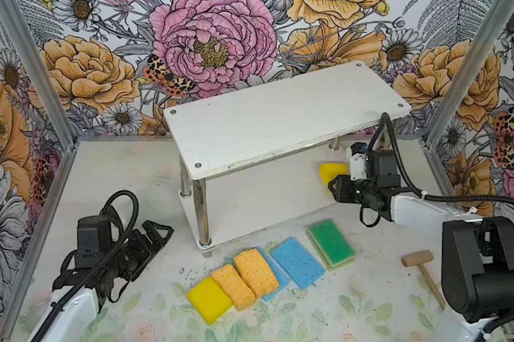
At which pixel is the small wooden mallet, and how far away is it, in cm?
(413, 258), 95.3 cm
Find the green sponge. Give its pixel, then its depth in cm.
(337, 252), 93.6 cm
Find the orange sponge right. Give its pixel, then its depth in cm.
(255, 272), 89.6 cm
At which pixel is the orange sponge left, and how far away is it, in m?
(240, 297), 0.872 m
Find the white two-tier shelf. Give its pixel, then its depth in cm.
(252, 161), 72.6 cm
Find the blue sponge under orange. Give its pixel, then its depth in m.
(281, 275), 0.922 m
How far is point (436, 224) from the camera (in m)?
0.60
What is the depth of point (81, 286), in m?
0.57
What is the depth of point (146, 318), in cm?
86.9
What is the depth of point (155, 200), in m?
1.09
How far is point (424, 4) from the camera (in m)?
0.96
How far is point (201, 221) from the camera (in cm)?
84.6
